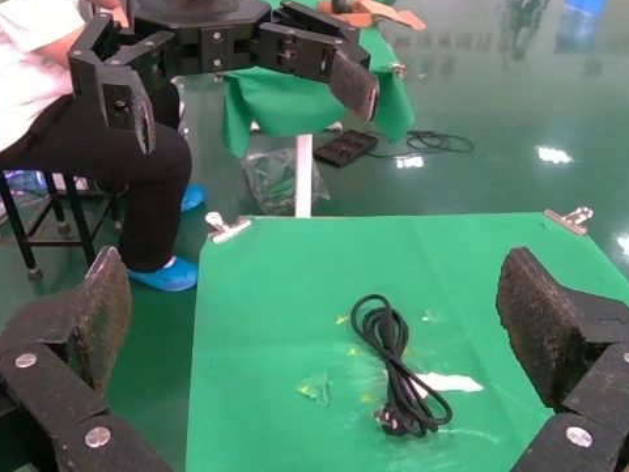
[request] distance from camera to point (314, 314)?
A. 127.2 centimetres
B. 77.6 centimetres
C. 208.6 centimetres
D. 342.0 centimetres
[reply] B
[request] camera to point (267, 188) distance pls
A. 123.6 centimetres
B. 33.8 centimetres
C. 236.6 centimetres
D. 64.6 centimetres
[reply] C
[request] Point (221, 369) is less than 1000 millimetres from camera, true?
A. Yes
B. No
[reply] A
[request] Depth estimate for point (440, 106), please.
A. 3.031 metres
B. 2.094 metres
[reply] A
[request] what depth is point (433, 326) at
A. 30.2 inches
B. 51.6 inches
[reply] A
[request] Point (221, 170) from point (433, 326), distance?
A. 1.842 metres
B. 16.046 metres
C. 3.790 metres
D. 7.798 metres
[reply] A
